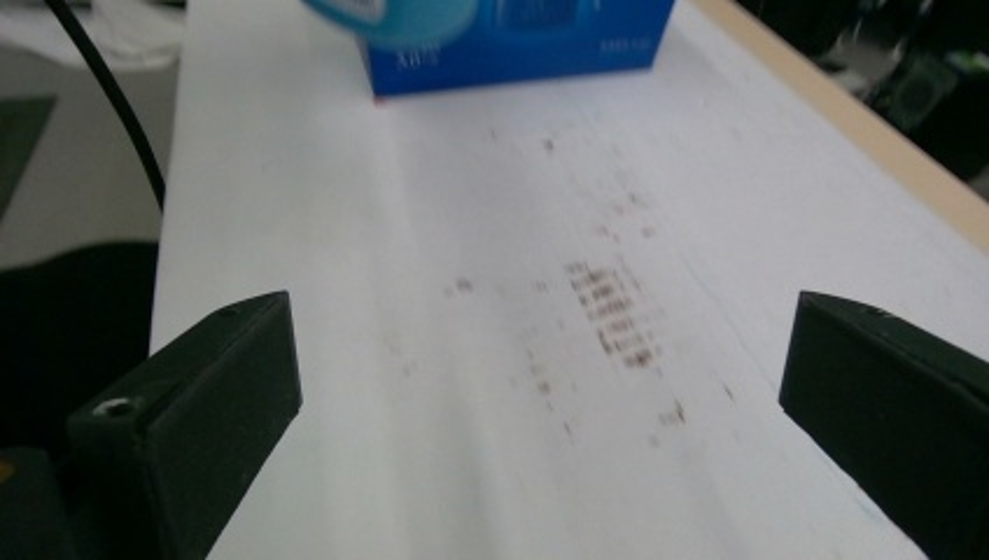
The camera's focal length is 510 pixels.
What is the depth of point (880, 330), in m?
0.076
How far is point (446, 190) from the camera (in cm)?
33.4
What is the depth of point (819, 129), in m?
0.412
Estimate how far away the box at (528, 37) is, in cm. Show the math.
Actual size: about 24.5 cm
Opposite edges: (364, 55), (666, 23)
Size in the image = sqrt((666 - 364)^2 + (55 - 23)^2) = 304 px
Distance from the camera = focal length * actual size / size in the image = 510 * 24.5 / 304 = 41.1 cm
